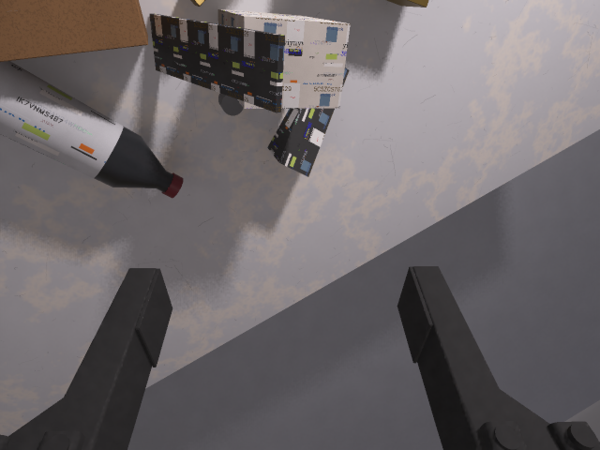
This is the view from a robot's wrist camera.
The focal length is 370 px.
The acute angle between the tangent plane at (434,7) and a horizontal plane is 0 degrees.
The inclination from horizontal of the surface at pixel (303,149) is 22 degrees.
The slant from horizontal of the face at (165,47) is 65 degrees.
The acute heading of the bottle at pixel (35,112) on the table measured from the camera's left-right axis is 40 degrees.
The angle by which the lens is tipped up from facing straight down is 37 degrees.
